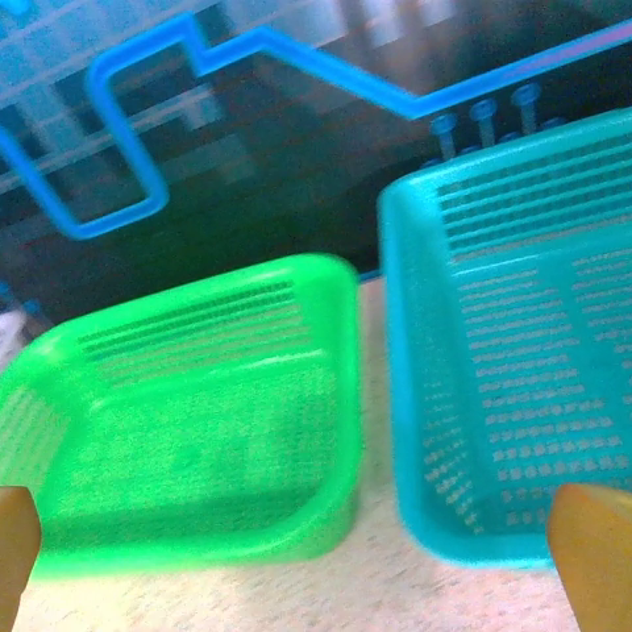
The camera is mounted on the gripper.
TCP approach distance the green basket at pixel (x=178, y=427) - 13.1 inches
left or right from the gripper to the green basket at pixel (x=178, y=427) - Left
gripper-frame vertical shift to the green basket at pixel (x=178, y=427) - 9.4 inches down
